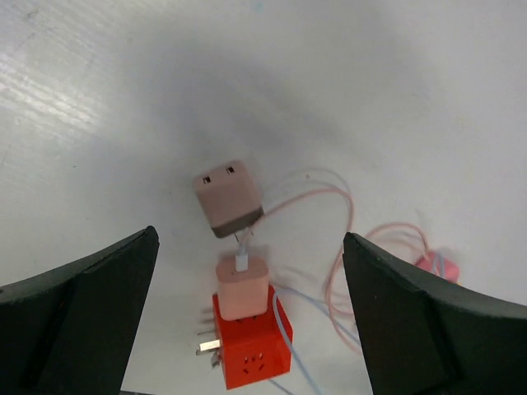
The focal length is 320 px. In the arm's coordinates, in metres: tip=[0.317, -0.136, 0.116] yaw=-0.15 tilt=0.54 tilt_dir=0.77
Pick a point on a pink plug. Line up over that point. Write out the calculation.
Pink plug: pixel (450, 269)
Spot straight below the gripper: (206, 162)
Offset right in the image: about 0.246 m
Offset up in the image: about -0.135 m
Image right, in the arm's axes = (cos(yaw), sin(yaw)) = (cos(-0.15), sin(-0.15)) = (0.989, -0.149)
Image up, in the arm's axes = (-sin(yaw), cos(yaw)) = (0.149, 0.989)
Move = offset right * image right + offset up * image up = 0.246 * (0.989, -0.149) + (-0.135) * (0.149, 0.989) = (0.223, -0.170) m
Target = tip + move = (0.317, -0.136) + (0.223, -0.170) = (0.540, -0.306) m
Length of the move = sqrt(0.223^2 + (-0.170)^2) = 0.280 m
Lined up before moving (within 0.02 m)? 0.280 >= 0.02, so no
